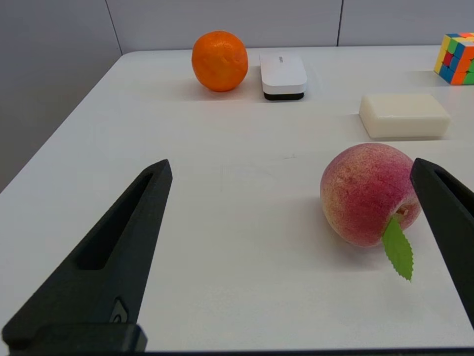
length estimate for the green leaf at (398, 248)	4 centimetres
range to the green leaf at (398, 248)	20 centimetres
